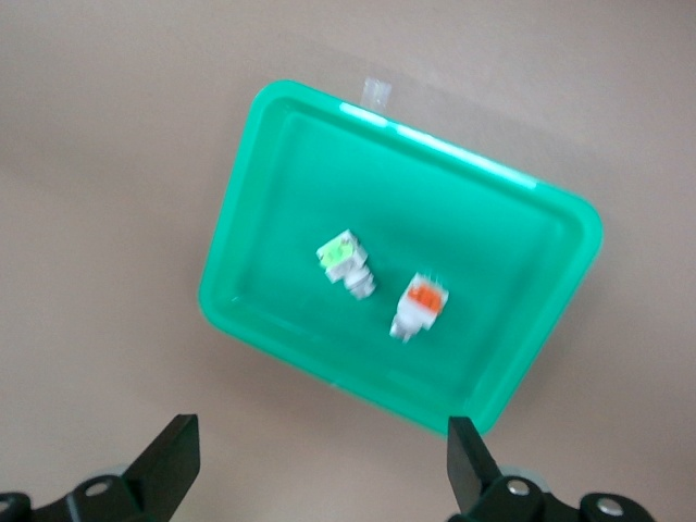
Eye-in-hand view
From the camera, how far is the point at x=250, y=234? 44.7 cm or so.
Is the point at x=134, y=458 further away from the camera than the point at x=667, y=443? yes
How far off is the point at x=504, y=434 from the point at x=340, y=65? Roughly 41.0 cm in a straight line.
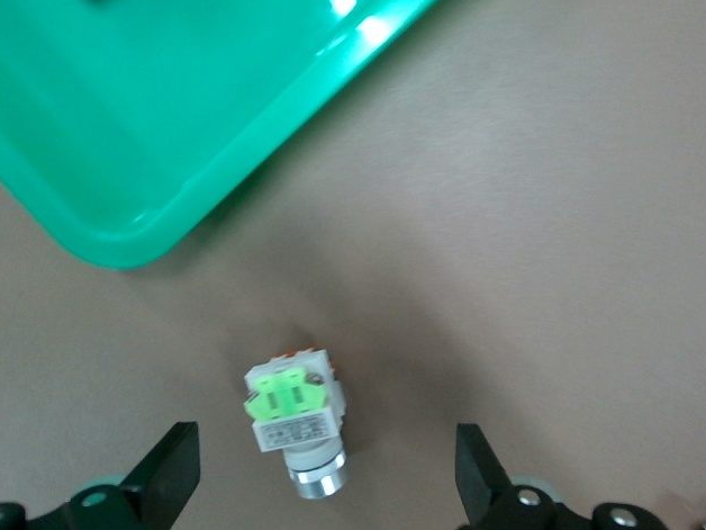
From the camera, how far is the point at x=38, y=492? 24.6 cm or so.
How far off is the point at x=450, y=117 from the point at x=296, y=467? Roughly 17.7 cm in a straight line.
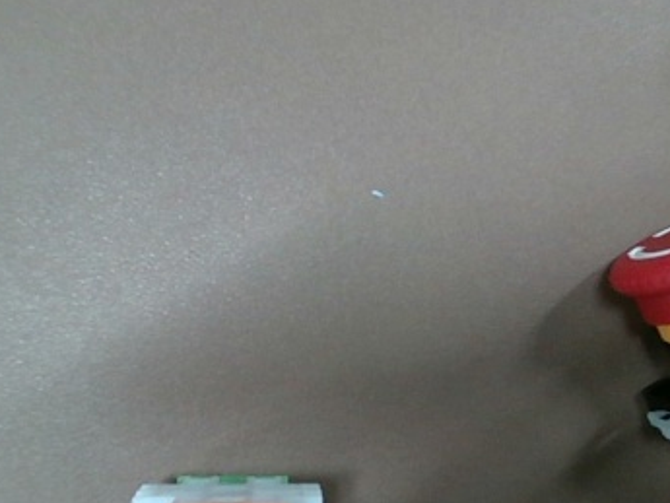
From the camera, how far is the point at x=453, y=338? 16.8 cm or so.
How far off is the point at x=230, y=261 from the point at x=290, y=465? Roughly 4.7 cm in a straight line.
